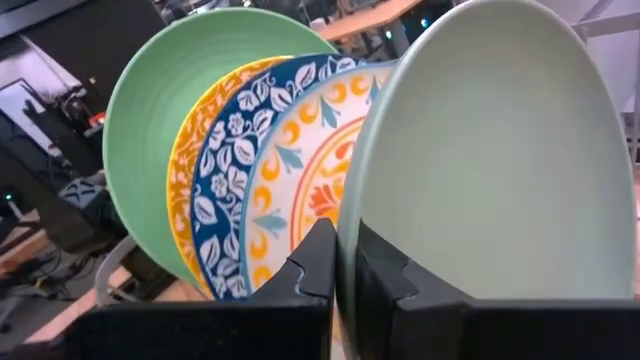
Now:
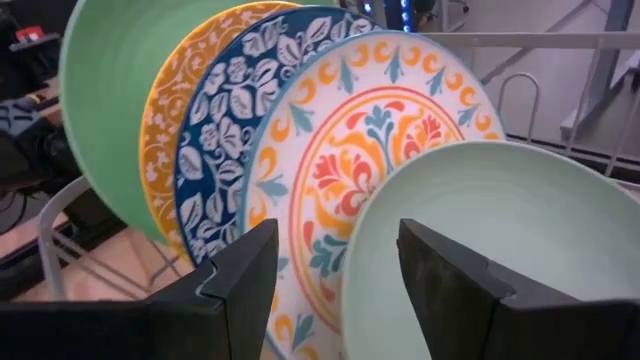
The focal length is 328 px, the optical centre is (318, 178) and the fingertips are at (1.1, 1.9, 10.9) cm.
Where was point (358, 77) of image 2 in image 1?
[340, 111]
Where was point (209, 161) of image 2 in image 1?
[222, 206]
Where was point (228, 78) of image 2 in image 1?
[229, 132]
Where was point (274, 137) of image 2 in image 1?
[265, 177]
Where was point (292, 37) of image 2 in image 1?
[282, 87]
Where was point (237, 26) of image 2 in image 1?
[238, 86]
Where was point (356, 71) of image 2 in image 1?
[337, 107]
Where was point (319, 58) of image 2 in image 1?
[299, 102]
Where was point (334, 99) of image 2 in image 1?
[319, 135]
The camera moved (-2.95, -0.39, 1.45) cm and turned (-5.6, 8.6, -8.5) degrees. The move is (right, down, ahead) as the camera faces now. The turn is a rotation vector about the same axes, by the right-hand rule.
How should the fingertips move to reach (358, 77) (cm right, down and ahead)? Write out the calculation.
In image 1: (340, 111)
Lens distortion: small
With the camera's turn undone = (340, 111) rotated by (5.6, -8.6, 8.5) degrees = (303, 77)
Shift in x = 303 - 358 = -55 px
Pixels from centre = 303 - 318 = -15 px
Depth = (focal length * move right - pixels from centre * move ahead) / shift = (328 * (-2.95) - (-15) * 1.45) / (-55) = (-967.6 - (-21.75)) / (-55) = -945.85 / (-55) = 17.2 cm
Right of the camera = (x - centre x) * depth / focal length = (358 - 318) * 17.2 / 328 = 2.1 cm
Down from the camera = (y - centre y) * depth / focal length = (77 - 178) * 17.2 / 328 = -5.3 cm
Offset = (right, down, depth) - fingertips = (2.1, -5.3, 17.2) - (1.1, 1.9, 10.9) = (1.0, -7.2, 6.3) cm
Between the fingers? no
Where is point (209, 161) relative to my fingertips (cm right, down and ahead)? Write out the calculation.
In image 1: (222, 206)
Lens distortion: small
With the camera's turn undone = (222, 206) rotated by (5.6, -8.6, 8.5) degrees = (165, 156)
Shift in x = 165 - 209 = -44 px
Pixels from centre = 165 - 318 = -153 px
Depth = (focal length * move right - pixels from centre * move ahead) / shift = (328 * (-2.95) - (-153) * 1.45) / (-44) = (-967.6 - (-221.85)) / (-44) = -745.75 / (-44) = 16.9 cm
Right of the camera = (x - centre x) * depth / focal length = (209 - 318) * 16.9 / 328 = -5.6 cm
Down from the camera = (y - centre y) * depth / focal length = (161 - 178) * 16.9 / 328 = -0.9 cm
Offset = (right, down, depth) - fingertips = (-5.6, -0.9, 16.9) - (1.1, 1.9, 10.9) = (-6.7, -2.8, 6.0) cm
Between the fingers? no
